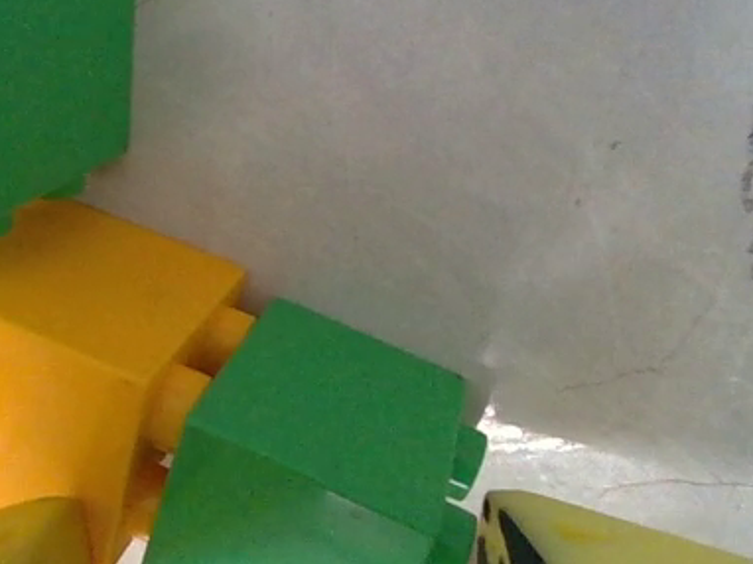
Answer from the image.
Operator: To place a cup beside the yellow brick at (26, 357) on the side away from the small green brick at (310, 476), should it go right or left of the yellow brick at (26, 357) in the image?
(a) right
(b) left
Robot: (b)
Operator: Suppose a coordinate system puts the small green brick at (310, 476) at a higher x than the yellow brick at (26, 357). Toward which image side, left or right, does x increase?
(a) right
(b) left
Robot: (a)
